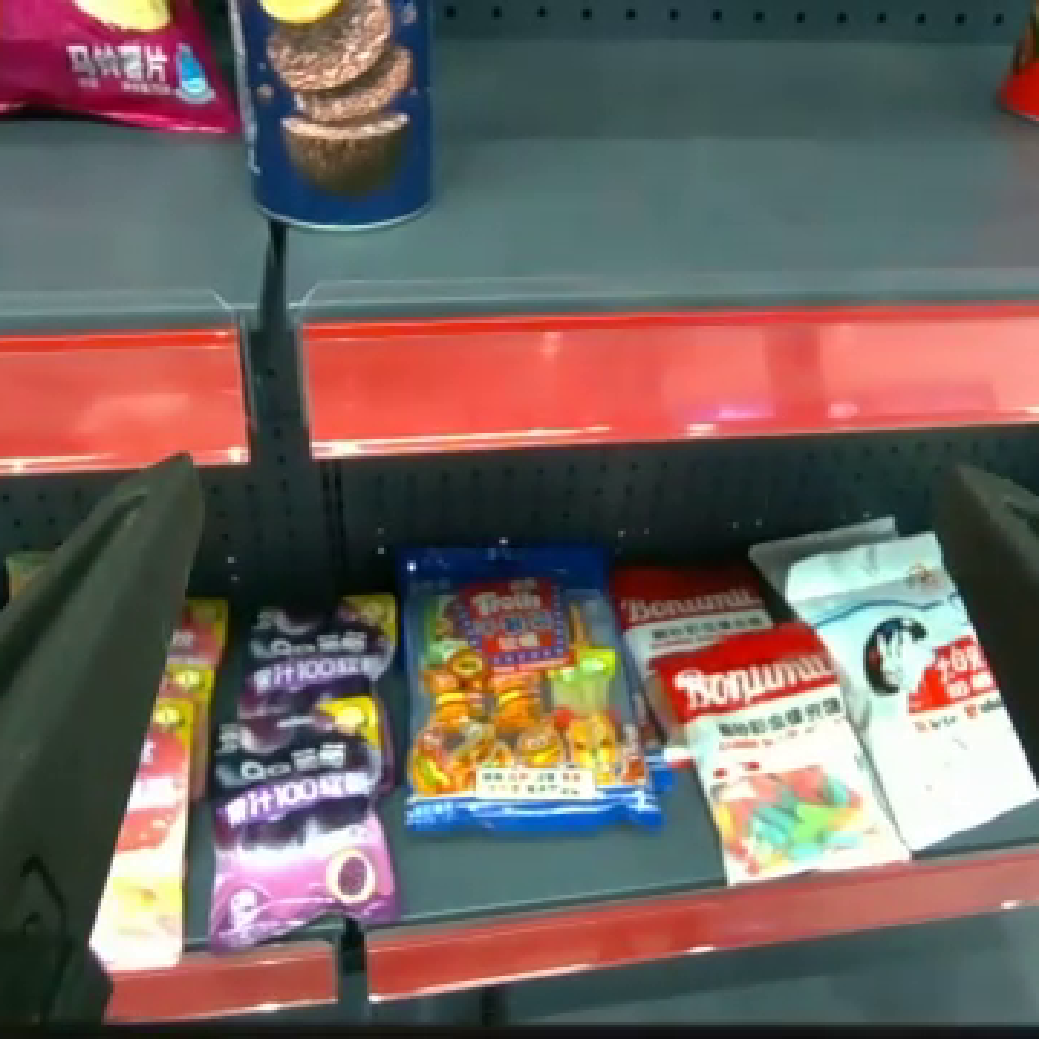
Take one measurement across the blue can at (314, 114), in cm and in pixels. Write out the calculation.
Physical size ≈ 6.1 cm
Opposite edges: (243, 114), (428, 114)
Apparent size = 428 − 243 = 185 px
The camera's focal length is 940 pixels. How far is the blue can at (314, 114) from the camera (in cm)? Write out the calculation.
Depth = focal length × physical size / apparent size = 940 × 6.1 / 185 = 31.0 cm
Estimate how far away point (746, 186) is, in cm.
36.6
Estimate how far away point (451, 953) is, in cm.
56.4
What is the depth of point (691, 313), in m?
0.289
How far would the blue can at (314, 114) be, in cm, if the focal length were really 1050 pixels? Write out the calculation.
Depth = focal length × physical size / apparent size = 1050 × 6.1 / 185 = 34.6 cm
